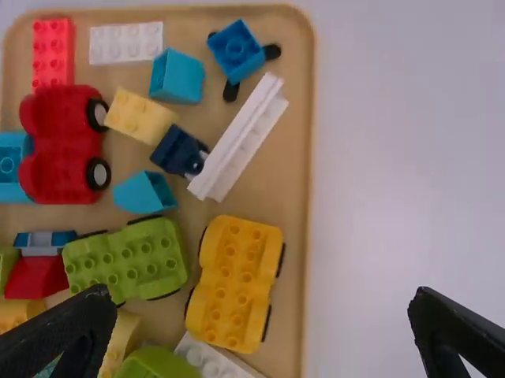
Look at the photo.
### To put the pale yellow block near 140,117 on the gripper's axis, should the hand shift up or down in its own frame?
Up

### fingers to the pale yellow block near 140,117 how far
19.2 cm

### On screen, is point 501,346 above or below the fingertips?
Below

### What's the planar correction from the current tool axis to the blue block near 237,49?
Left by 1.6 cm, then up by 6.8 cm

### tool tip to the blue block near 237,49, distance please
19.3 cm

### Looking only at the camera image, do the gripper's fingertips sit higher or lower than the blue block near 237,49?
Lower

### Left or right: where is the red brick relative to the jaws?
Left

